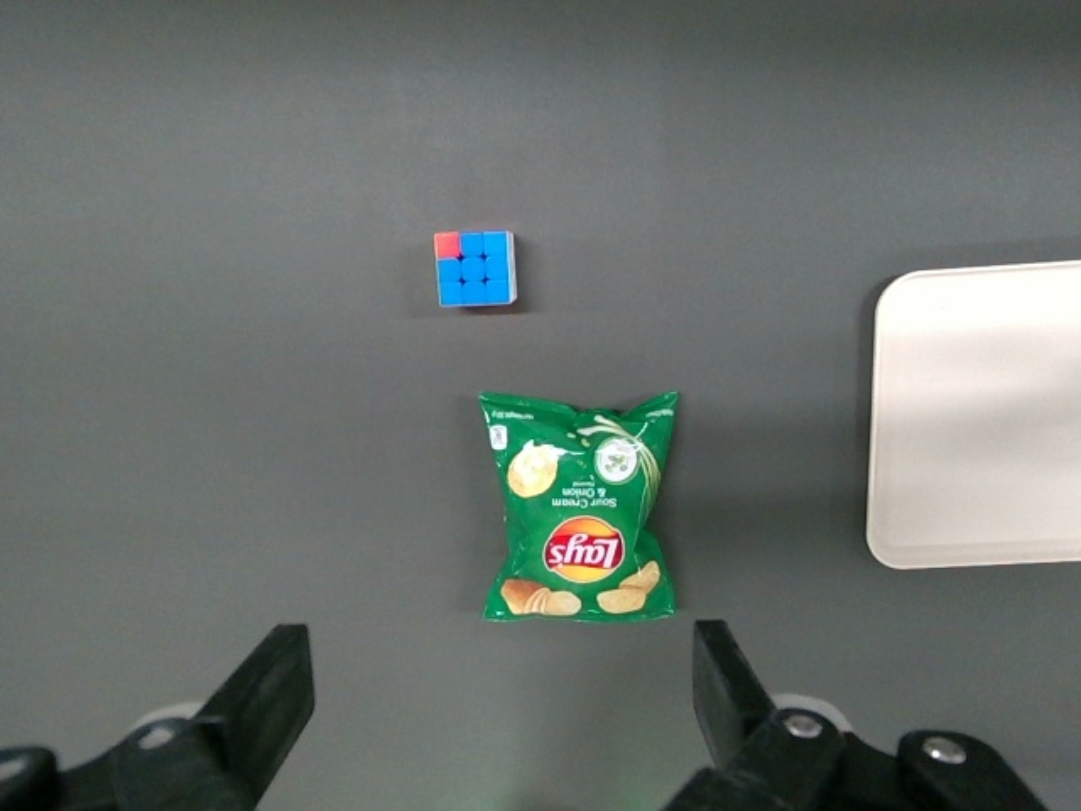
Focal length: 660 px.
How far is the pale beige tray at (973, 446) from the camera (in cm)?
58.4
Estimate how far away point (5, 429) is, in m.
0.527
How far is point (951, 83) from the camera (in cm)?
50.3
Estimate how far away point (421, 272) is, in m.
0.541
